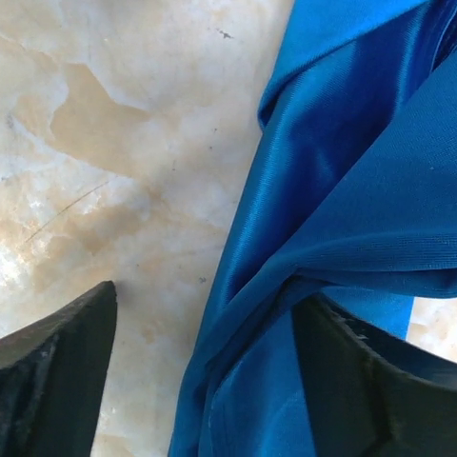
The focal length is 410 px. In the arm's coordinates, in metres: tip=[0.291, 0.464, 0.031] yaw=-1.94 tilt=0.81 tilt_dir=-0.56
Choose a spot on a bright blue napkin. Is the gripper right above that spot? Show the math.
Bright blue napkin: at (431, 186)
Where the gripper would land: (203, 287)
Offset right in the image ~ 0.053 m
Offset up in the image ~ 0.035 m
Image right, in the arm's axes = (cos(yaw), sin(yaw)) = (cos(-1.94), sin(-1.94)) = (-0.361, -0.933)
Image up, in the arm's axes = (-sin(yaw), cos(yaw)) = (0.933, -0.361)
Move = offset right * image right + offset up * image up = 0.053 * (-0.361, -0.933) + 0.035 * (0.933, -0.361) = (0.014, -0.062) m
New position = tip + move = (0.291, 0.464) + (0.014, -0.062) = (0.305, 0.402) m
Distance to move = sqrt(0.014**2 + (-0.062)**2) = 0.064 m
Lined up (within 0.02 m)? 0.064 >= 0.02, so no
